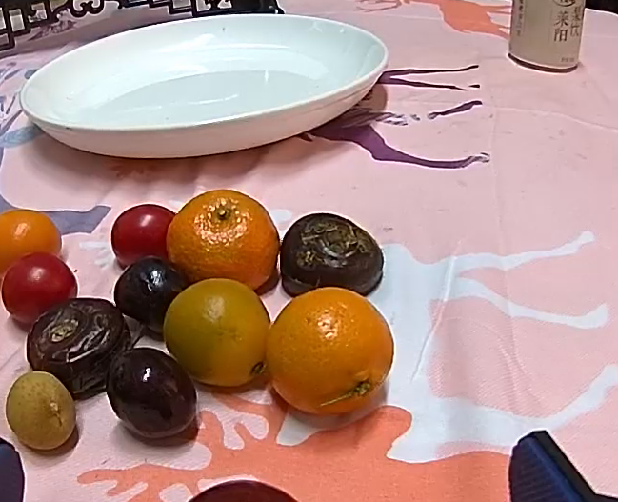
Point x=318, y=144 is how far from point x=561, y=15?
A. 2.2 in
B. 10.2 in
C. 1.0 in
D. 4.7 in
B. 10.2 in

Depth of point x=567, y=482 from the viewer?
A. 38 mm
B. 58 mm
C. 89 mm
C. 89 mm

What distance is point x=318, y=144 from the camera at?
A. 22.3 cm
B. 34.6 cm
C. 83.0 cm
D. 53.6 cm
B. 34.6 cm

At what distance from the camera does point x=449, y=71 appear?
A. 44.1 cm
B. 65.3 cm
A. 44.1 cm

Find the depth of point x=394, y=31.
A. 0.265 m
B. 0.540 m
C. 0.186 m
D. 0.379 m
B. 0.540 m

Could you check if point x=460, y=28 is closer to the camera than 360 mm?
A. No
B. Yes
A. No

